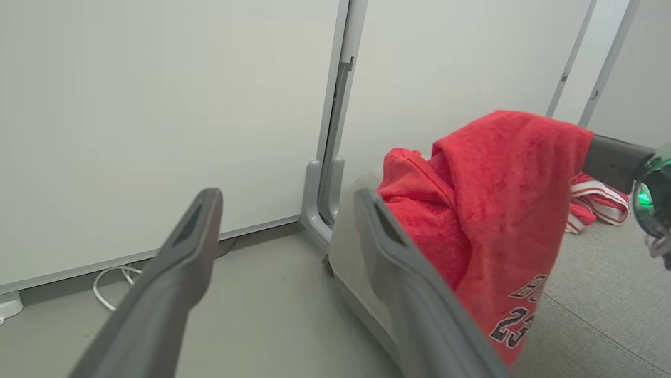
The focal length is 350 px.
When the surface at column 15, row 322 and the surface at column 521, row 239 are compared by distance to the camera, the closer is the surface at column 521, row 239.
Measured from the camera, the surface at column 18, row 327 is 23.3 inches away.
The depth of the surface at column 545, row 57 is 50.3 inches.
